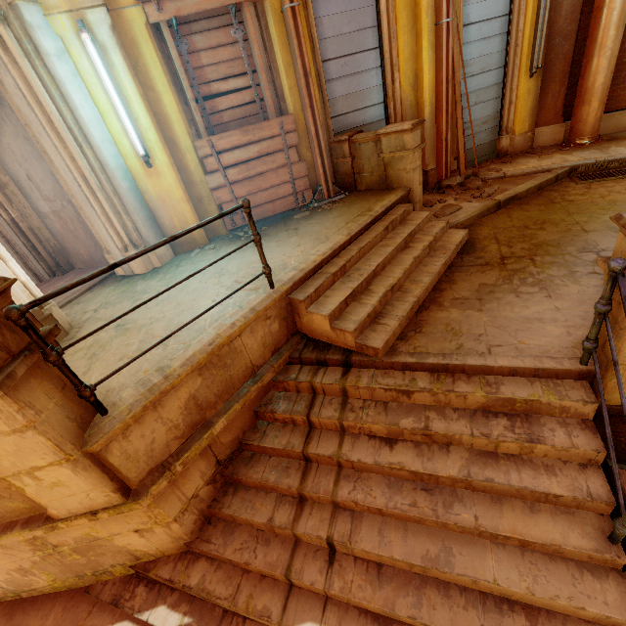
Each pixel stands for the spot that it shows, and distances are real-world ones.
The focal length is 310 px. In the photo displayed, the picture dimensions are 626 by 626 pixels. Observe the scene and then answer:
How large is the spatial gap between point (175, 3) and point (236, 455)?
580 cm

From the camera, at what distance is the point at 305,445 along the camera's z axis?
127 inches

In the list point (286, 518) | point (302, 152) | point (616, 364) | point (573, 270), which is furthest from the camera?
point (302, 152)

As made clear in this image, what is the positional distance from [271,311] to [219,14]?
4560 mm

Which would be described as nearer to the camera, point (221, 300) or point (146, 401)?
point (146, 401)

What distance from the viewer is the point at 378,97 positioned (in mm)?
5957

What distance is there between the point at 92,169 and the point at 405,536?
572 centimetres

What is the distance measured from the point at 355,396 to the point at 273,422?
0.99m

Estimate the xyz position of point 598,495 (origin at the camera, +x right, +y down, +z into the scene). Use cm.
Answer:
(212, 136, 233)

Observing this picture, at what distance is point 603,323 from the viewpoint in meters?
2.51

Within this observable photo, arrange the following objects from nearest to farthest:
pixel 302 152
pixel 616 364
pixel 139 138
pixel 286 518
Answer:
pixel 616 364 < pixel 286 518 < pixel 139 138 < pixel 302 152

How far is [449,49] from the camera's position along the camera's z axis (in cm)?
540

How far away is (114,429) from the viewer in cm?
234

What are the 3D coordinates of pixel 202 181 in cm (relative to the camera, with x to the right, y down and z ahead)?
(-185, -221, 526)

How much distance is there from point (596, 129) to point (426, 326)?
272 inches

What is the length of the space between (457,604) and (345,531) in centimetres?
95

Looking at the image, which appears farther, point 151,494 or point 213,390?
point 213,390

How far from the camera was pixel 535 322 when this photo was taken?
3.18 m

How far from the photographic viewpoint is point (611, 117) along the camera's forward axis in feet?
22.9

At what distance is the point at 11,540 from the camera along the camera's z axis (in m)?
2.57

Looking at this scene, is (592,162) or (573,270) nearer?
(573,270)

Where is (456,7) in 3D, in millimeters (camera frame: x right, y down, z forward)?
(2534, -5405, 5535)

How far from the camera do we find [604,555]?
2186 mm
